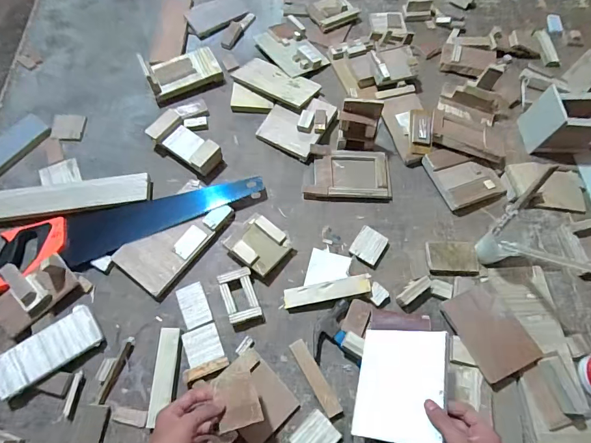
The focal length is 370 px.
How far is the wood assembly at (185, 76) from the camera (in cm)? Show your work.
Edges: (147, 80), (213, 53)
Actual span ≈ 16.6 cm
Span in the image = √((213 − 147)² + (80 − 53)²) = 71 px
Distance from the camera = focal length × actual span / span in the image = 370 × 16.6 / 71 = 86.5 cm
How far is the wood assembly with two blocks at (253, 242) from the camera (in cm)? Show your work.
Edges: (239, 225), (279, 263)
Actual span ≈ 10.5 cm
Span in the image = √((279 − 239)² + (263 − 225)²) = 55 px
Distance from the camera = focal length × actual span / span in the image = 370 × 10.5 / 55 = 70.6 cm
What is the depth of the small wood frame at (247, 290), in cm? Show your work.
Edges: (232, 270), (247, 321)
Actual span ≈ 9.6 cm
Span in the image = √((247 − 232)² + (321 − 270)²) = 53 px
Distance from the camera = focal length × actual span / span in the image = 370 × 9.6 / 53 = 67.0 cm
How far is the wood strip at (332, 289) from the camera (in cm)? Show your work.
Edges: (283, 300), (370, 282)
Actual span ≈ 16.1 cm
Span in the image = √((370 − 283)² + (300 − 282)²) = 89 px
Distance from the camera = focal length × actual span / span in the image = 370 × 16.1 / 89 = 66.9 cm
